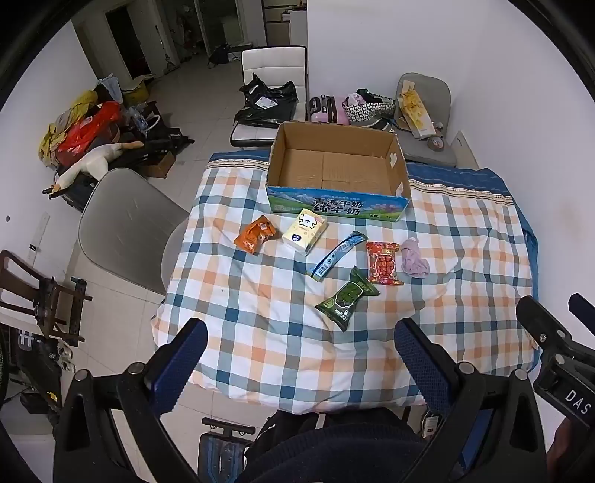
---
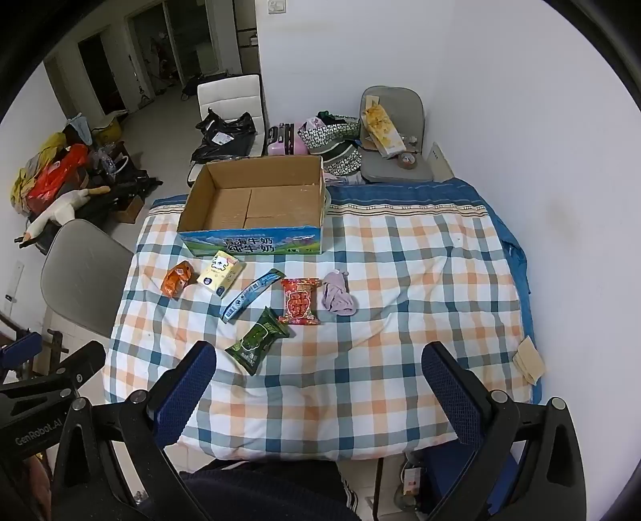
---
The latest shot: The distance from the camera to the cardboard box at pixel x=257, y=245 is fifty-two centimetres.
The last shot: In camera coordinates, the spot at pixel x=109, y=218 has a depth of one hundred fifty centimetres.
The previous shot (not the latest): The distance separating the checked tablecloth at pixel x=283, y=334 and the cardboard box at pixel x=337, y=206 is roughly thirty centimetres.
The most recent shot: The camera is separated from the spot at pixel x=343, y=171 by one hundred eighteen centimetres.
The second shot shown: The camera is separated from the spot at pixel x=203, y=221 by fifty-nine centimetres.
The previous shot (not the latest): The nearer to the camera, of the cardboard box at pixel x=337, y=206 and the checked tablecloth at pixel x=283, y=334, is the checked tablecloth.
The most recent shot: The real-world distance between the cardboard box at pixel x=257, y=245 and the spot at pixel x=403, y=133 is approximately one hundred fifteen centimetres.
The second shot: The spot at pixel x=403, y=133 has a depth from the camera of one hundred seventeen centimetres.
